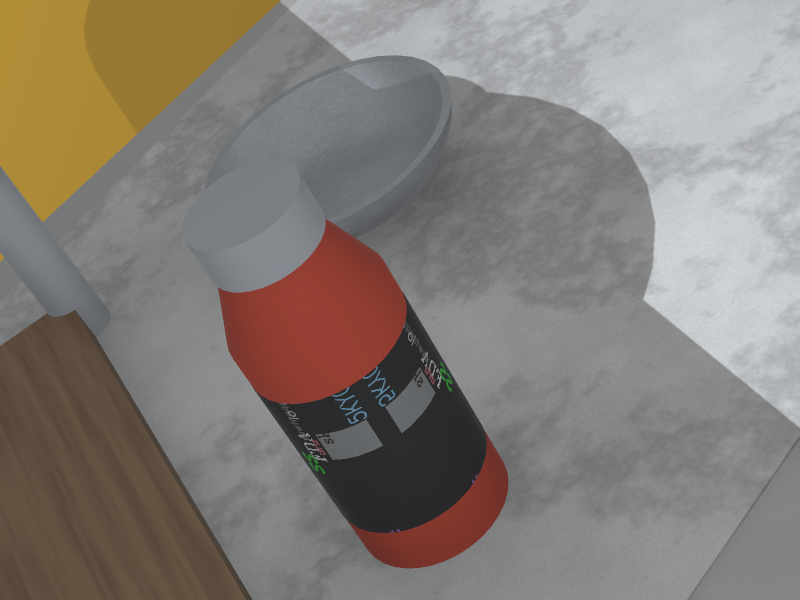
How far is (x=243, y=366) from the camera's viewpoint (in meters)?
0.39

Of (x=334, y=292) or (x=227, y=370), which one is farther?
(x=227, y=370)

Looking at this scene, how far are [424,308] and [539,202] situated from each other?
0.05 meters

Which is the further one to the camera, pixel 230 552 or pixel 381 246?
pixel 381 246

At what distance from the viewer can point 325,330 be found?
0.38 m

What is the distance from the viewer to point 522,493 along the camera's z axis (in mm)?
427

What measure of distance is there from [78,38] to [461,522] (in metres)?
0.63

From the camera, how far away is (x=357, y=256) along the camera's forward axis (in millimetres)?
384

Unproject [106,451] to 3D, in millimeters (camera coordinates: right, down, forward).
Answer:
(-87, 45, 493)

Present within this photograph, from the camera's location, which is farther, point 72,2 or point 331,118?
point 72,2

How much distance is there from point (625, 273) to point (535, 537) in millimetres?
92

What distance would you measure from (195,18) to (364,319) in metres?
0.68

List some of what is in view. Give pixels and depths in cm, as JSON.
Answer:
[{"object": "bottle", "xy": [346, 368], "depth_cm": 38.1}]

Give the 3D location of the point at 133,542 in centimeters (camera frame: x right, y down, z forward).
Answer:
(-7.3, 6.7, 45.8)

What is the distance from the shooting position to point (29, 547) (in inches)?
18.74

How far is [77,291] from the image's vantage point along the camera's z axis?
1.821ft

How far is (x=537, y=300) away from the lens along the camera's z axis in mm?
479

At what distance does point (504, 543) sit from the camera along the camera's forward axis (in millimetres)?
418
